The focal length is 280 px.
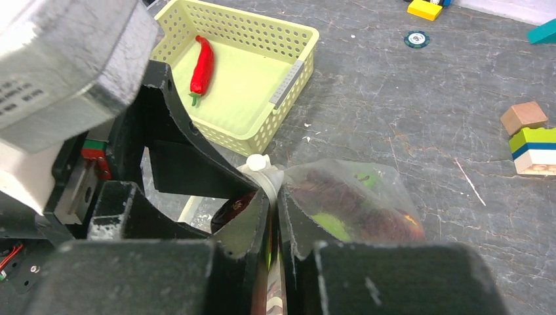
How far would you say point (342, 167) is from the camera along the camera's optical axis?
39.7 centimetres

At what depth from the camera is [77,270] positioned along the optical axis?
0.032 meters

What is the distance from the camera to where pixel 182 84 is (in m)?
0.522

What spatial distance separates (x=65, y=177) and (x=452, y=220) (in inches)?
15.29

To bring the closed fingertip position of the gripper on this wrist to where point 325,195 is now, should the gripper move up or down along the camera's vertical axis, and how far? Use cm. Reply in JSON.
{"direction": "down", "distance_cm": 3.2}

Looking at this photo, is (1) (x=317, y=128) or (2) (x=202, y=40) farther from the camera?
(2) (x=202, y=40)

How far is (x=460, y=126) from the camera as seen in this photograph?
1.309 ft

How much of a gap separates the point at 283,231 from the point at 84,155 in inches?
3.20

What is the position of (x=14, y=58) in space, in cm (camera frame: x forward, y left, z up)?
(6.0, 5.6, 2.1)

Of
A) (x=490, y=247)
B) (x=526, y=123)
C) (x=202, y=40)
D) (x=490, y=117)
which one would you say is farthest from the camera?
(x=202, y=40)

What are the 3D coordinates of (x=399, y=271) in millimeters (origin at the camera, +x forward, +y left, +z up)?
(32, -14, -13)

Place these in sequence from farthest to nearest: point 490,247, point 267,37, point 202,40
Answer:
1. point 202,40
2. point 267,37
3. point 490,247

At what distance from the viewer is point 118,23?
0.070 m

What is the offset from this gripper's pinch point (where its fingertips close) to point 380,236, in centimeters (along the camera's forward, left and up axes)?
(19.4, -12.8, -7.8)

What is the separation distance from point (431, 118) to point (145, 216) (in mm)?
421

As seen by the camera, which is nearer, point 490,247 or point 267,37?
point 490,247

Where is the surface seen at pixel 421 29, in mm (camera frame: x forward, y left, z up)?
(491, -252, 225)

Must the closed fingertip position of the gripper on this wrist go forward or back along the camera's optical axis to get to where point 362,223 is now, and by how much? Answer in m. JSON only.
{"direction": "forward", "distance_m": 0.200}

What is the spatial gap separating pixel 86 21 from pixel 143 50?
1.6 centimetres

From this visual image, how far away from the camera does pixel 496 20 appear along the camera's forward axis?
1.554ft

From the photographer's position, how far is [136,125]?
0.135 metres

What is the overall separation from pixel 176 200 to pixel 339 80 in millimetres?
321

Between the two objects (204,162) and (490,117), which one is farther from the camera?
(490,117)

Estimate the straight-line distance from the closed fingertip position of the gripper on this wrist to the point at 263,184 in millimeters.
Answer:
13

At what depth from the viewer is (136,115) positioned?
0.436 feet

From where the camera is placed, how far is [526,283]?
0.306 meters

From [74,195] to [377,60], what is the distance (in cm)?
48.2
